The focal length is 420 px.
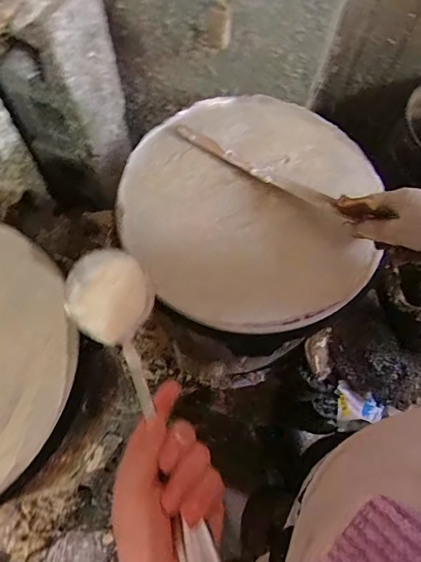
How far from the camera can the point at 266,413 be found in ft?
3.842

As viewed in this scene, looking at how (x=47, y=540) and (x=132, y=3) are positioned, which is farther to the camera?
(x=132, y=3)

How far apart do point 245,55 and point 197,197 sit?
56.4cm

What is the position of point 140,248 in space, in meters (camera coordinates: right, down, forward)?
(-0.095, -0.044, 0.580)

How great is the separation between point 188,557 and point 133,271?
28.1 cm

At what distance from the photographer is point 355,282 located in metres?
0.554

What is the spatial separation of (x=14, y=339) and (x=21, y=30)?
24.02 inches

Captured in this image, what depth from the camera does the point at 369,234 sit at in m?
0.526

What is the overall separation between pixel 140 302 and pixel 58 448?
0.919ft

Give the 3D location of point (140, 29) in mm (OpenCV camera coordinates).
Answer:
(-172, -621, 1047)

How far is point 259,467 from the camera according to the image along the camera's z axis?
120.4 centimetres

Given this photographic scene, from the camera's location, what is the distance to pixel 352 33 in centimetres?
105.1

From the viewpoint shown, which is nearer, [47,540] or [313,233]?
[313,233]

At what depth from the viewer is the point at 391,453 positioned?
0.378m

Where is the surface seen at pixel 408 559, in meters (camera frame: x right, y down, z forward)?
(0.086, 0.121, 0.184)

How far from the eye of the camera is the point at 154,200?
23.87 inches

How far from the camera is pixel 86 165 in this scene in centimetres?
118.7

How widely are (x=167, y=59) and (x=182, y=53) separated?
0.186 ft

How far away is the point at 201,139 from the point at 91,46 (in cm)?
48.5

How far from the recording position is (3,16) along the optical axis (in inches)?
25.08

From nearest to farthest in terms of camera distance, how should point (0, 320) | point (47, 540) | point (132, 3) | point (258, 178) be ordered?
point (0, 320), point (258, 178), point (47, 540), point (132, 3)

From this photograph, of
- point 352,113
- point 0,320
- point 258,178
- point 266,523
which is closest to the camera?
point 0,320

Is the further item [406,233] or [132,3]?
[132,3]
